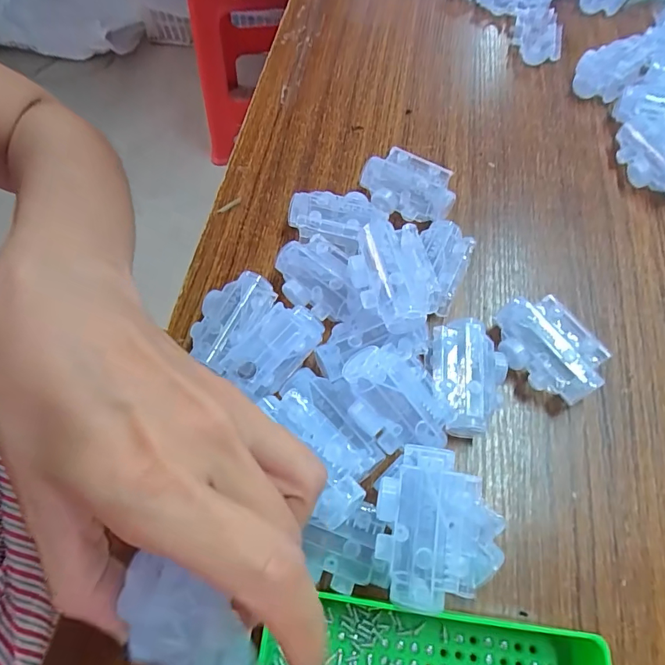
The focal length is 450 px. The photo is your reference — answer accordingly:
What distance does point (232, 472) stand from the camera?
0.448 feet

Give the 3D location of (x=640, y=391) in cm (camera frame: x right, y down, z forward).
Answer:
(19.1, 3.7, 28.0)

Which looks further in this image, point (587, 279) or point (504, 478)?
point (587, 279)

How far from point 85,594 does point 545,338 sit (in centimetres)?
25.6

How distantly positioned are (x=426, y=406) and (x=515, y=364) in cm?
7.3

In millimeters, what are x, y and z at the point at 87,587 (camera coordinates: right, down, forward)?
(-82, 86, 148)

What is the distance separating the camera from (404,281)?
0.26 m

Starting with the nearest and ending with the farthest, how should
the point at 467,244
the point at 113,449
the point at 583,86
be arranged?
1. the point at 113,449
2. the point at 467,244
3. the point at 583,86

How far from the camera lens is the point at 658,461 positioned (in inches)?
10.27

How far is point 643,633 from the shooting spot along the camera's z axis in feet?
0.74

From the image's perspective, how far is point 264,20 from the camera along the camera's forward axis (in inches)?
47.96

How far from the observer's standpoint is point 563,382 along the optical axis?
10.32 inches

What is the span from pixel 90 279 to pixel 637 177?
38.3cm

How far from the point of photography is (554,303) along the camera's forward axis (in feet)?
0.91

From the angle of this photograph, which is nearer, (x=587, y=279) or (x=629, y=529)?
(x=629, y=529)

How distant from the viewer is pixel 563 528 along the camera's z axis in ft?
0.81

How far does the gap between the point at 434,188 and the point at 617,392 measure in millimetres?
179

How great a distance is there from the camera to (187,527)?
11.7 centimetres

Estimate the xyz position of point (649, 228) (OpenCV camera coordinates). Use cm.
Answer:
(23.2, -7.6, 33.3)

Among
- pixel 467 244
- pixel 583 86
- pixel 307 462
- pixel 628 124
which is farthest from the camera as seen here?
pixel 583 86

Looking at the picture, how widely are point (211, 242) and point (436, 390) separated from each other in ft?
0.65

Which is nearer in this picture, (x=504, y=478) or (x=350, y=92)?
(x=504, y=478)

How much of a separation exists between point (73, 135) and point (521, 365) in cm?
30.6
